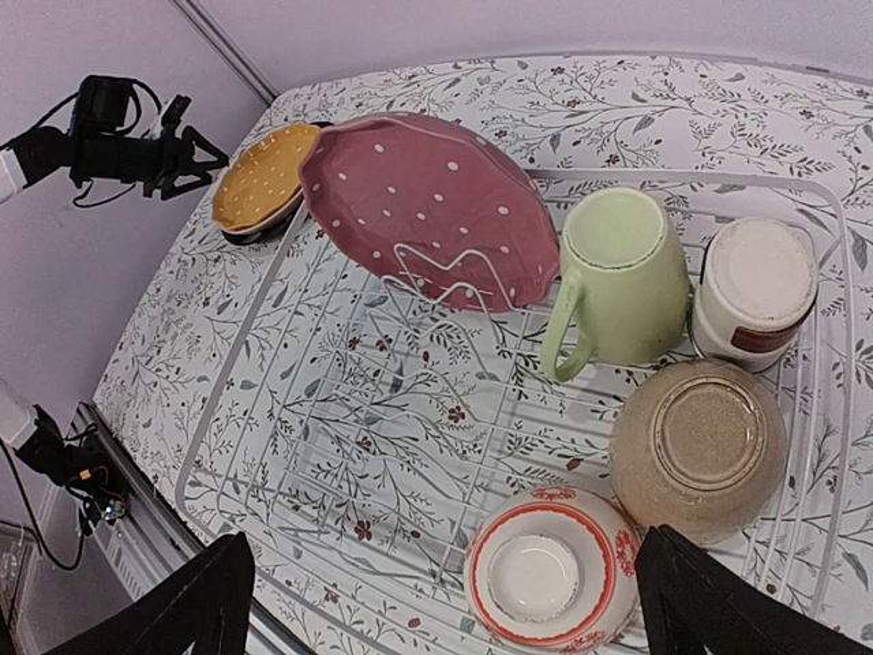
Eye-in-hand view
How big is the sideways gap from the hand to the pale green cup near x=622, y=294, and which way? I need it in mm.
right 94 mm
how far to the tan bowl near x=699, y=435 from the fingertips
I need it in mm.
168 mm
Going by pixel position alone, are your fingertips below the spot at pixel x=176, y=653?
no
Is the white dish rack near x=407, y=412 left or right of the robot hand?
left
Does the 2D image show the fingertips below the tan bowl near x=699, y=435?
yes
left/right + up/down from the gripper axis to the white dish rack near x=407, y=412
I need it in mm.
left 26 mm, down 142 mm
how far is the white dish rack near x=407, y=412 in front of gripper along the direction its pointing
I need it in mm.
252 mm
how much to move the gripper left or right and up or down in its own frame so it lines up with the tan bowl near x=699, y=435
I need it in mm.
right 128 mm, down 49 mm
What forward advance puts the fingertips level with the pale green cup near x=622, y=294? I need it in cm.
14.8 cm
